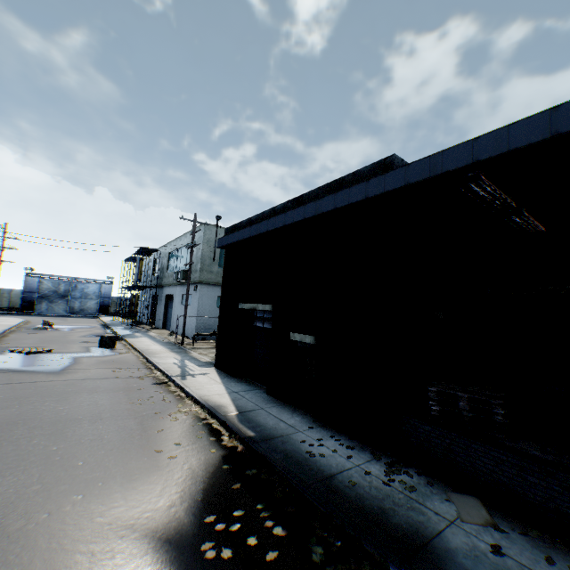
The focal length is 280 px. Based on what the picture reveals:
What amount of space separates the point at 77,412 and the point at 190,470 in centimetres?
467

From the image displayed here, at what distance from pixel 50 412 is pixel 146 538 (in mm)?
6078

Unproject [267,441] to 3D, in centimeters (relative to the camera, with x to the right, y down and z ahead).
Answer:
(-41, 369, 673)

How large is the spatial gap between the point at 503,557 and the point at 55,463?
25.1ft

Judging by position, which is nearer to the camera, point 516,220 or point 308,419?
point 516,220

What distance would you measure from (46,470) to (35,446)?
4.02 feet

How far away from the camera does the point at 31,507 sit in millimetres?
4402

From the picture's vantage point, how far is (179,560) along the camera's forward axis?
144 inches

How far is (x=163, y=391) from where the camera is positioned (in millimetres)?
10555

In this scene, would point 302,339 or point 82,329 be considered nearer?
point 302,339

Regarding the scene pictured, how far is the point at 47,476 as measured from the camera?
5.18 meters

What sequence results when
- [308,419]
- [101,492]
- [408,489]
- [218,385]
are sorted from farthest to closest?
[218,385]
[308,419]
[408,489]
[101,492]

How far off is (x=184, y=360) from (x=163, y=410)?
7.11 metres

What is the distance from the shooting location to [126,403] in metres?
9.10

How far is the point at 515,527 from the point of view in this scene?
443cm

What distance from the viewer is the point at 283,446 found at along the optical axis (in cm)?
652

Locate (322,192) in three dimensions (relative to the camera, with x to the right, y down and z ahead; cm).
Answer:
(121, -294, 909)

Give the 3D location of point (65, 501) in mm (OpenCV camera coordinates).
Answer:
(-3518, 3475, 4566)

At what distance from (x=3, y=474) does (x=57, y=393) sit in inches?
201

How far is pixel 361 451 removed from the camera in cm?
653

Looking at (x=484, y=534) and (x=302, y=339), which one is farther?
(x=302, y=339)

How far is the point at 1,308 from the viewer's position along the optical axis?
41.8 m

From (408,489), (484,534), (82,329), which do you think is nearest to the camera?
(484,534)
